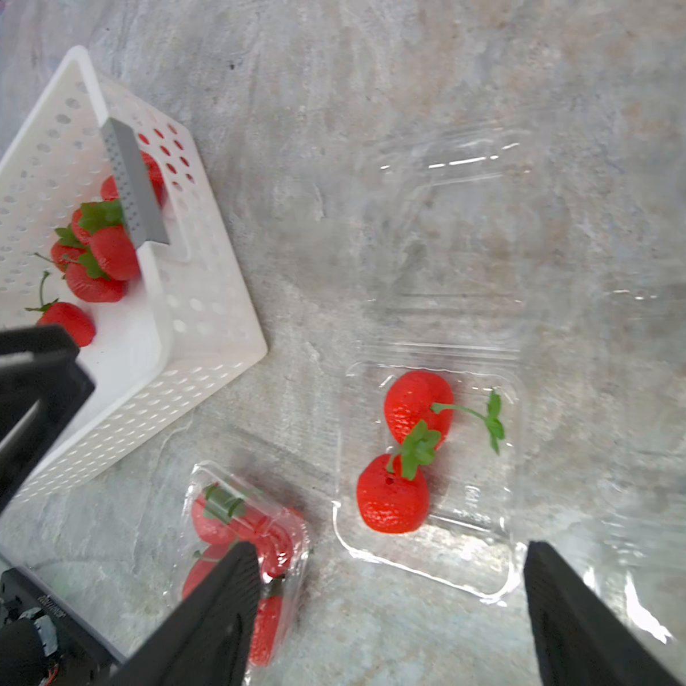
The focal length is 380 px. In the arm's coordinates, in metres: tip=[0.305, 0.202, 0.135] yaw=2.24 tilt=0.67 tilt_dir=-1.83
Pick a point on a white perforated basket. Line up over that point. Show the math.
White perforated basket: pixel (206, 308)
Where the gripper would land: (499, 457)
Gap right in the image ≈ -0.166 m
Gap up in the image ≈ 0.077 m
Image right, in the arm's axes = (cos(yaw), sin(yaw)) = (cos(2.24), sin(2.24)) = (-0.620, 0.784)
Image up, in the arm's axes = (-sin(yaw), cos(yaw)) = (-0.784, -0.620)
Move = gap right × image right + gap up × image up = -0.166 × (-0.620, 0.784) + 0.077 × (-0.784, -0.620) = (0.043, -0.178) m
New position = tip + move = (0.305, 0.202) + (0.043, -0.178) = (0.348, 0.024) m
Distance to move = √(0.043² + (-0.178)²) = 0.183 m
Lined up before the move (within 0.02 m)? 0.183 ≥ 0.02, so no
